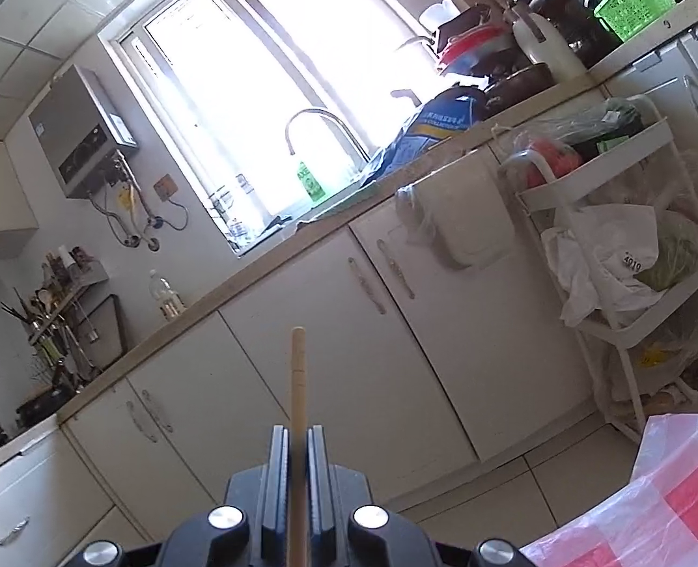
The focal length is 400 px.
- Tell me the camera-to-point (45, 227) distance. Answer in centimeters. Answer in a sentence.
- The depth is 147.4cm.
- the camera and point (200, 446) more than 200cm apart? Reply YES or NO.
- NO
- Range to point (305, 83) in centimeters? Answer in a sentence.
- The depth is 144.4cm.
